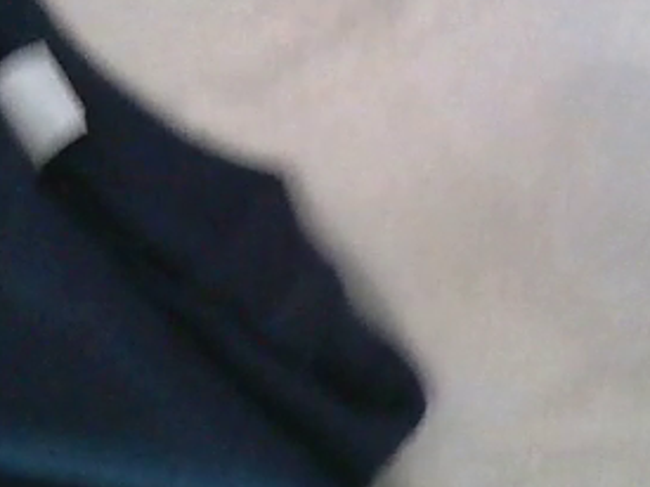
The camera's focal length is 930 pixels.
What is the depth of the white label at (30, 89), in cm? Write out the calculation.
True size ≈ 3.0 cm
Edges: (9, 55), (65, 145)
Size in pixels = √((65 - 9)² + (145 - 55)²) = 106 px
Depth = focal length × true size / size in pixels = 930 × 3.0 / 106 = 26.3 cm
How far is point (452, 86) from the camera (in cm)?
23.2
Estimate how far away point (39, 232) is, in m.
0.26
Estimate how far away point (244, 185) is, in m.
0.25
